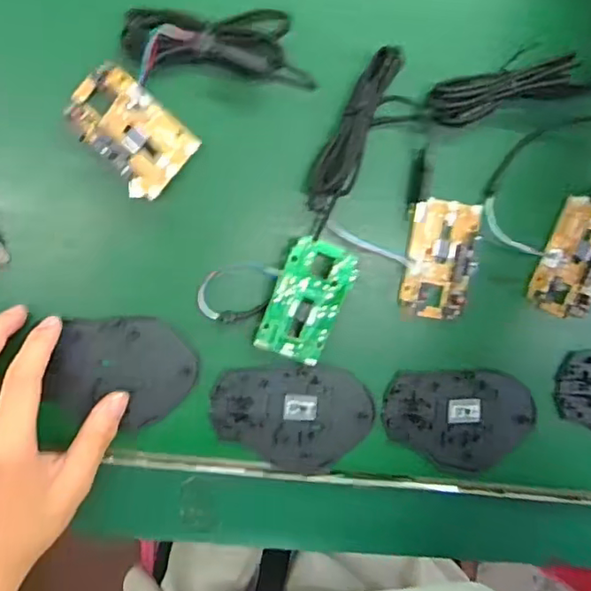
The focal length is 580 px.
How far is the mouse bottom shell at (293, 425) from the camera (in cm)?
39.4
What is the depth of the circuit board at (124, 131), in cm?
35.3
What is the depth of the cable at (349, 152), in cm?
36.7
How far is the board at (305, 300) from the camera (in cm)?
38.3
